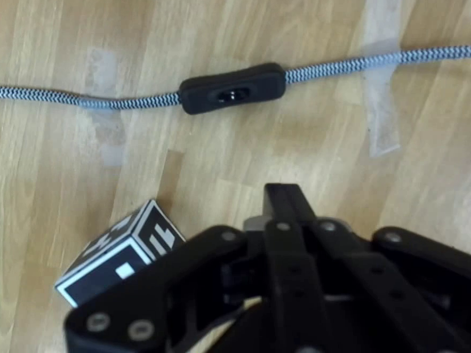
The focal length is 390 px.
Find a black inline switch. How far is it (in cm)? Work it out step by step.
Location: (254, 84)
Opposite edges: (180, 99), (284, 78)
Apparent size = sqrt((284 - 180)^2 + (99 - 78)^2) = 106 px
Real size ≈ 5.6 cm
Depth = focal length * real size / apparent size = 390 * 5.6 / 106 = 20.6 cm
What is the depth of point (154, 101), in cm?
21.2
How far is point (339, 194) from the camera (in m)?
0.237
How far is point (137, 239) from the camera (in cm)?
16.2
